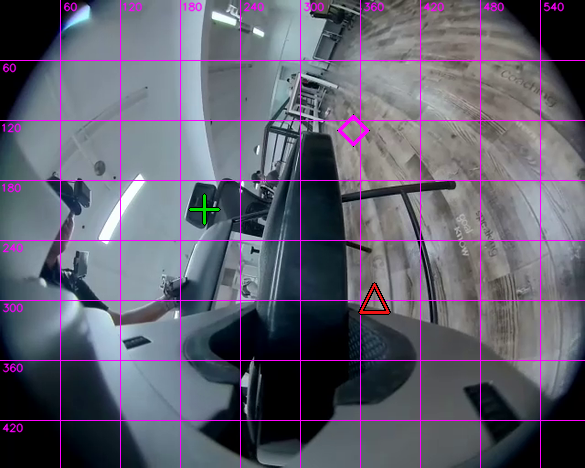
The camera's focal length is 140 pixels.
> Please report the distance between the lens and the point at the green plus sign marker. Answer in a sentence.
The picture puts the point at the green plus sign marker at a depth of 87 cm.
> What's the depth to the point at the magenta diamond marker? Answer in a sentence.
The picture puts the point at the magenta diamond marker at a depth of 97 cm.
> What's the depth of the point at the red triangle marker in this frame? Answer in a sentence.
The point at the red triangle marker lies at roughly 51 cm from the camera.
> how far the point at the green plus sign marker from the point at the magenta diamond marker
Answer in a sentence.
In the real scene, the point at the green plus sign marker and the point at the magenta diamond marker are separated by 135 cm, point to point.
